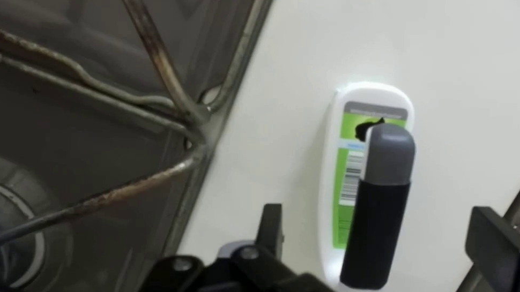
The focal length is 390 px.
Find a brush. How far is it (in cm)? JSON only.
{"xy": [371, 193], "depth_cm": 14.8}
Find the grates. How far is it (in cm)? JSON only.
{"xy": [160, 54], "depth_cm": 15.6}
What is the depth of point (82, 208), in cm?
17.3
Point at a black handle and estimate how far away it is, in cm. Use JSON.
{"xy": [377, 225], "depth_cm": 15.0}
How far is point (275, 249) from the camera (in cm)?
12.9
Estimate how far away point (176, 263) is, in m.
0.109
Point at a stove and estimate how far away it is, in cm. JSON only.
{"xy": [464, 73], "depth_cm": 20.1}
